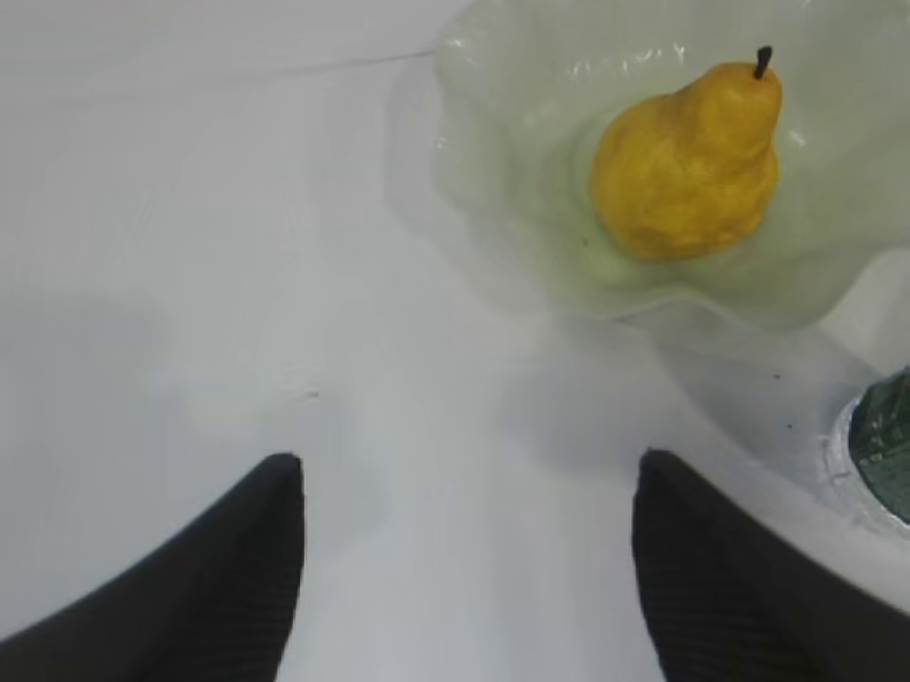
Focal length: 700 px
Question: In your own frame, how far and which ways do you need to move to touch the plate at [496, 215]? Roughly is fine.
Answer: Right 1 cm, then up 1 cm, then forward 18 cm

Question: Q: how far are the fingertips from the pear at [686, 164]?
A. 19 cm B. 36 cm
Answer: A

